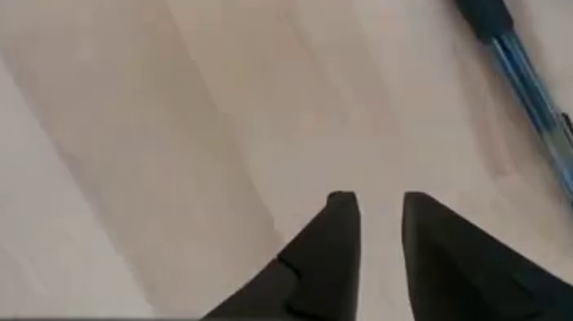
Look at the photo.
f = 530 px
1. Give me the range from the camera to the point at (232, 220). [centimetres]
16.6 centimetres
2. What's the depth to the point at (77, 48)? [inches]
5.7 inches
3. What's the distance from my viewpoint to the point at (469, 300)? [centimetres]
6.7 centimetres
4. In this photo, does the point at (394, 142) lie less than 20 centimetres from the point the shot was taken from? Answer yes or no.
yes
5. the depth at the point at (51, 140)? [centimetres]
15.4 centimetres
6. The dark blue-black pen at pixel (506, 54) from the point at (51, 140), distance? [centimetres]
13.0 centimetres
